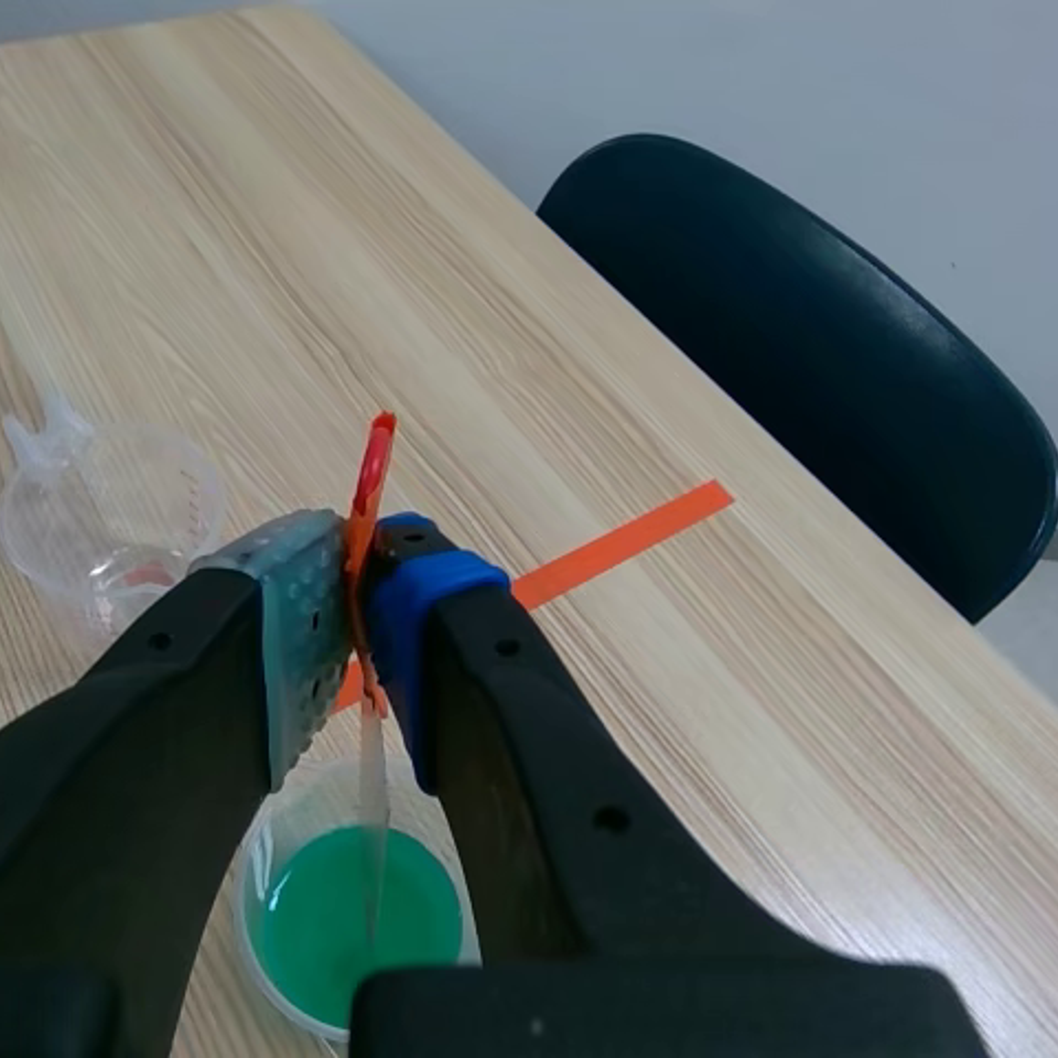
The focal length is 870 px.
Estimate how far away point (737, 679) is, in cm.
46.0
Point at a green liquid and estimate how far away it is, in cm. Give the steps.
Location: (311, 935)
Endpoints: (267, 971), (438, 867)
Size in pixels = sqrt((438 - 267)^2 + (971 - 867)^2) = 200 px
Real size ≈ 7.8 cm
Distance = focal length * real size / size in pixels = 870 * 7.8 / 200 = 33.9 cm
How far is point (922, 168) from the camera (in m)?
0.922
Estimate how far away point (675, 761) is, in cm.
42.9
